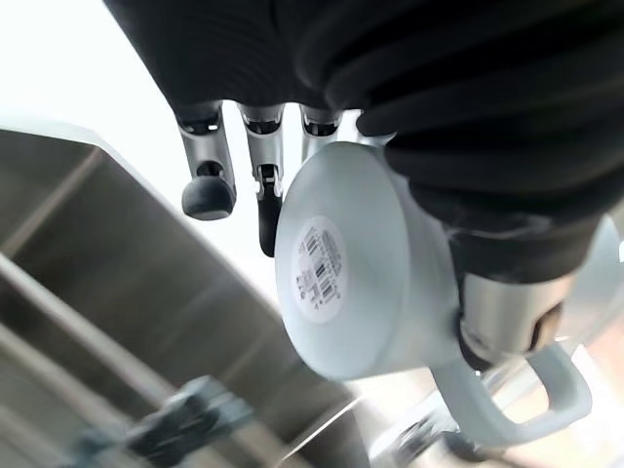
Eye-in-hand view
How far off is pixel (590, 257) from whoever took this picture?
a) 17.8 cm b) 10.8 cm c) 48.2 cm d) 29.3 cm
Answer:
a)
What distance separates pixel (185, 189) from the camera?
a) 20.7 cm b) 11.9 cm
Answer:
b)
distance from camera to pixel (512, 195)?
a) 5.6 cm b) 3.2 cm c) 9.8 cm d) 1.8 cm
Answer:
a)
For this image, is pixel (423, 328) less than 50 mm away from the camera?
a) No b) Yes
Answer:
a)
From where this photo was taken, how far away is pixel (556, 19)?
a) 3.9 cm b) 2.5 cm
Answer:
a)
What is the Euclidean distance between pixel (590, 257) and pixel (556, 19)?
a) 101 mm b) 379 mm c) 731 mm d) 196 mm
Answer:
d)
